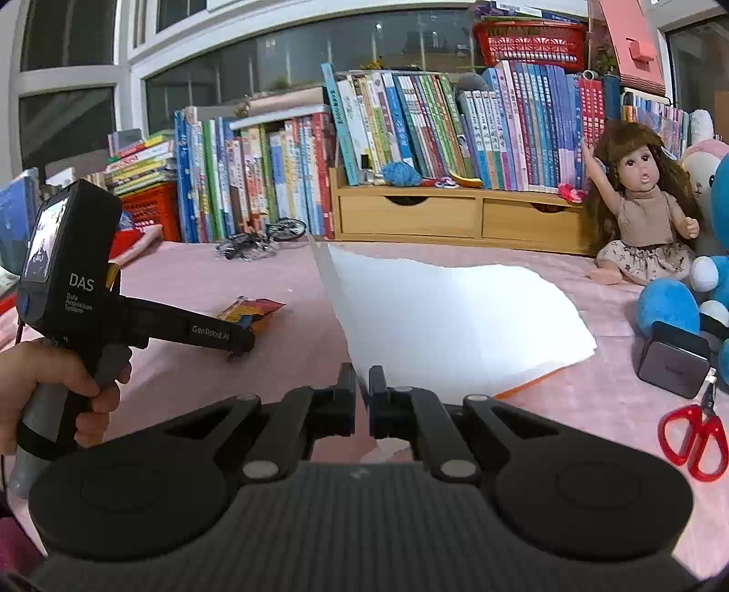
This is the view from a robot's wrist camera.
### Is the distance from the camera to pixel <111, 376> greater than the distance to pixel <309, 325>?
no

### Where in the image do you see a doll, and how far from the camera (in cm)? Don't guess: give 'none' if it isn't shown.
<647, 210>, 34.0 centimetres

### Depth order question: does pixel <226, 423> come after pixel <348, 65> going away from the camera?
no

